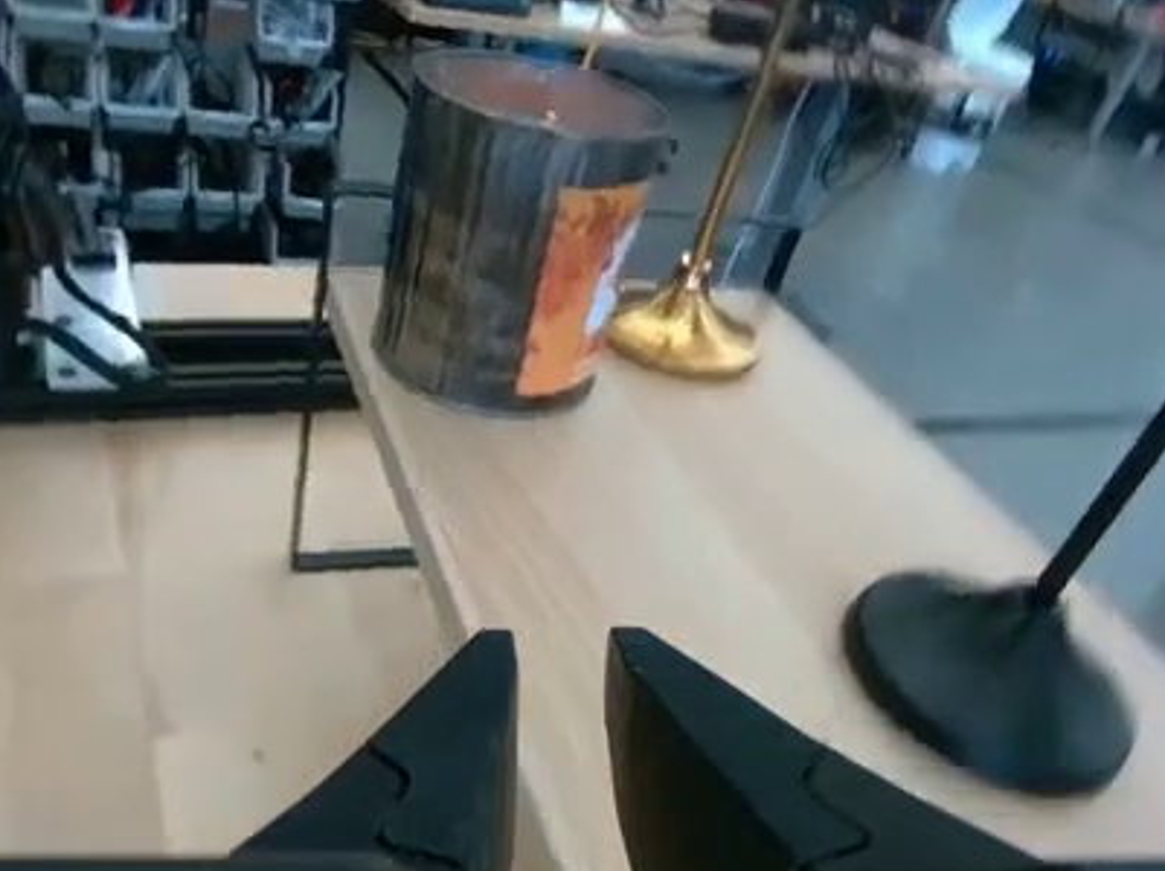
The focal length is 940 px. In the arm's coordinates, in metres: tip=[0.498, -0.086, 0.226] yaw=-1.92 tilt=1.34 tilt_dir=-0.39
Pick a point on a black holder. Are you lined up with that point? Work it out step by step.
Black holder: at (968, 660)
Spot straight below the gripper: below the image
Error right in the image ~ 0.121 m
Error up in the image ~ 0.081 m
Image right, in the arm's axes = (cos(yaw), sin(yaw)) = (cos(-1.92), sin(-1.92)) = (-0.342, -0.940)
Image up, in the arm's axes = (-sin(yaw), cos(yaw)) = (0.940, -0.342)
Move = error right * image right + error up * image up = 0.121 * (-0.342, -0.940) + 0.081 * (0.940, -0.342) = (0.035, -0.141) m
Target = tip + move = (0.498, -0.086) + (0.035, -0.141) = (0.533, -0.227) m
Distance to move = sqrt(0.035**2 + (-0.141)**2) = 0.145 m
Lined up (within 0.02 m)? 0.145 >= 0.02, so no
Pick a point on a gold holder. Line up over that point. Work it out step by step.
Gold holder: at (672, 329)
Spot straight below the gripper: below the image
Error right in the image ~ 0.076 m
Error up in the image ~ 0.242 m
Image right, in the arm's axes = (cos(yaw), sin(yaw)) = (cos(-1.92), sin(-1.92)) = (-0.342, -0.940)
Image up, in the arm's axes = (-sin(yaw), cos(yaw)) = (0.940, -0.342)
Move = error right * image right + error up * image up = 0.076 * (-0.342, -0.940) + 0.242 * (0.940, -0.342) = (0.201, -0.154) m
Target = tip + move = (0.498, -0.086) + (0.201, -0.154) = (0.699, -0.240) m
Distance to move = sqrt(0.201**2 + (-0.154)**2) = 0.253 m
Lined up to begin with (within 0.02 m)? 0.253 >= 0.02, so no
